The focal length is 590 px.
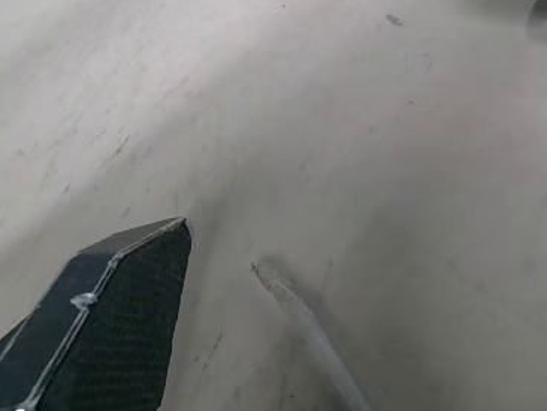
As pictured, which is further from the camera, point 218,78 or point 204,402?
point 218,78

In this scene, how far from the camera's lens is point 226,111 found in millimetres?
139

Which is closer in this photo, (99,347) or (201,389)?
(99,347)

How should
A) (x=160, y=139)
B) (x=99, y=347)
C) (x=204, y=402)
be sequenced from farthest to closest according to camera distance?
(x=160, y=139)
(x=204, y=402)
(x=99, y=347)

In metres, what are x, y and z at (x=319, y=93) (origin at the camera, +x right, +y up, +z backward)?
(0.011, 0.026, -0.134)

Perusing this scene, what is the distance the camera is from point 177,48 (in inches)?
6.24

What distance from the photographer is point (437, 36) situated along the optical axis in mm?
136

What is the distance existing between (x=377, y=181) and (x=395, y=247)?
1.6 centimetres

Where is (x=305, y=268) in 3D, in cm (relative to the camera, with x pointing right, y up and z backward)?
(0.6, -1.1, -10.8)

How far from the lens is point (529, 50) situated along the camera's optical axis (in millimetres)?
125

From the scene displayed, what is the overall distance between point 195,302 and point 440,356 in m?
0.045

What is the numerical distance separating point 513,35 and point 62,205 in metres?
0.108

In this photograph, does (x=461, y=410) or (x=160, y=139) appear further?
(x=160, y=139)

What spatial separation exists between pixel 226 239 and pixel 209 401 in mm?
31

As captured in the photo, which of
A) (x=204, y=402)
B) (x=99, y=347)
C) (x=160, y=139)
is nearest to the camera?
(x=99, y=347)

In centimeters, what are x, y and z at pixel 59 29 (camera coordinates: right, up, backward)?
(-6.3, 5.2, -17.9)

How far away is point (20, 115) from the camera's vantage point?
157 millimetres

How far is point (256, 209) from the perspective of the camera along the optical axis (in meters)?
0.119

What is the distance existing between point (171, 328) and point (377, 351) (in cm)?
3.3

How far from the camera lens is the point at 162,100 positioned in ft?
0.481

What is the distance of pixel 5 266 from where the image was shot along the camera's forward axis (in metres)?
0.127

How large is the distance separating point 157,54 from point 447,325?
0.345 feet

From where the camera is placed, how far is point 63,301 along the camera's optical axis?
0.237 ft
